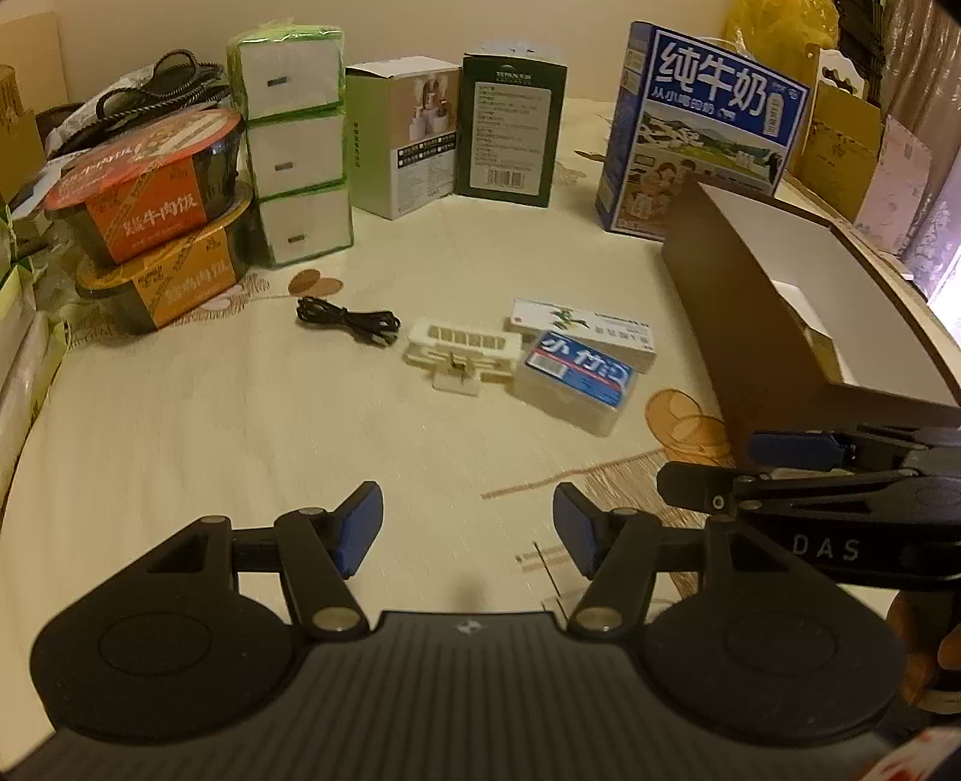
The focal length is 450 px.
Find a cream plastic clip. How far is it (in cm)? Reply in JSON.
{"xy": [461, 355], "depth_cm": 33.1}
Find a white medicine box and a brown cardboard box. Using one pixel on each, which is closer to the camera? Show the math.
White medicine box: at (583, 328), depth ≈ 36.3 cm
Brown cardboard box: at (775, 337), depth ≈ 26.6 cm
Comparison: 26.6 < 36.3
Closer: brown cardboard box
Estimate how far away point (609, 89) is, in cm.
110.0
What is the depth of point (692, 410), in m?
0.343
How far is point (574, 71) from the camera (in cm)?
104.3
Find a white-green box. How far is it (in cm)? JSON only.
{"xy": [400, 151], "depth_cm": 46.4}
